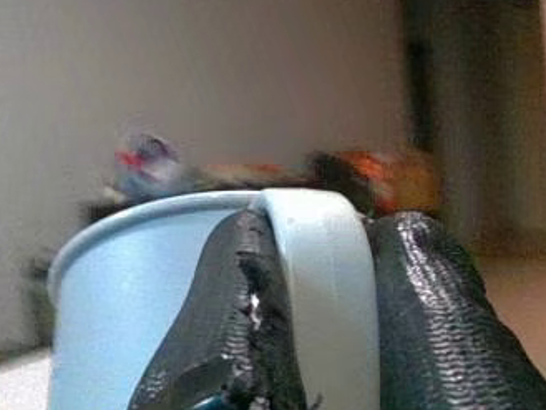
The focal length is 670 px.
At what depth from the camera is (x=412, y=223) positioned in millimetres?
85

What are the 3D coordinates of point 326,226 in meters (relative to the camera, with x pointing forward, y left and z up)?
(0.081, -0.006, -0.003)

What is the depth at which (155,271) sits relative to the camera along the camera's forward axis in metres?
0.115

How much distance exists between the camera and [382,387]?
7.2 centimetres

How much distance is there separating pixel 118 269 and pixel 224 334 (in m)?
0.059

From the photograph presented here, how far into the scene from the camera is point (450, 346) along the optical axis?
0.208 feet

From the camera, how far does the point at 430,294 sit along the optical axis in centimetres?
7.1

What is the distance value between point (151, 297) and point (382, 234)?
0.046 meters

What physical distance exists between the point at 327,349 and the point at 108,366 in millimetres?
49

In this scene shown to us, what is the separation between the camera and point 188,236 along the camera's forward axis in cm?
11.5

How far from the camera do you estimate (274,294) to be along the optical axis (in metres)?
0.072

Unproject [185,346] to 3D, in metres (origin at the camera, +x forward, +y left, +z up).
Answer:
(0.066, 0.009, -0.014)

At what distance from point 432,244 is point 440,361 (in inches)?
0.82

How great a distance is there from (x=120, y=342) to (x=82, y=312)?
1.3cm

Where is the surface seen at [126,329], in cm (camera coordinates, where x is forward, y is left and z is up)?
(11.1, 2.4, -2.1)

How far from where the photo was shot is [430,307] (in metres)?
0.070

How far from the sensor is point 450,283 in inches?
2.89
